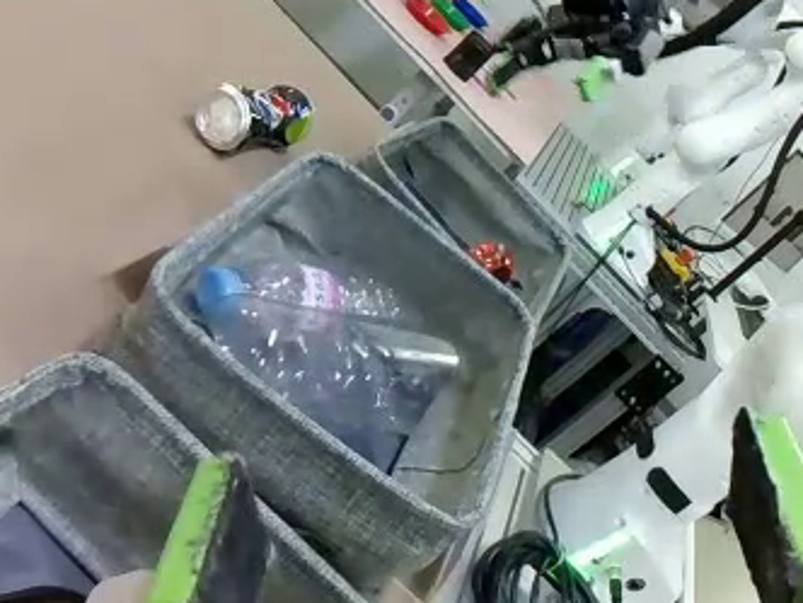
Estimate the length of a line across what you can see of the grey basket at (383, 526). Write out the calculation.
True size ≈ 23.3 cm
Edge pixels: (205, 225), (491, 493)
Size in the image = √((491 - 205)² + (493 - 225)²) = 392 px
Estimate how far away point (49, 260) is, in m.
0.496
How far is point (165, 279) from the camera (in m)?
0.449
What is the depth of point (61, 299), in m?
0.484
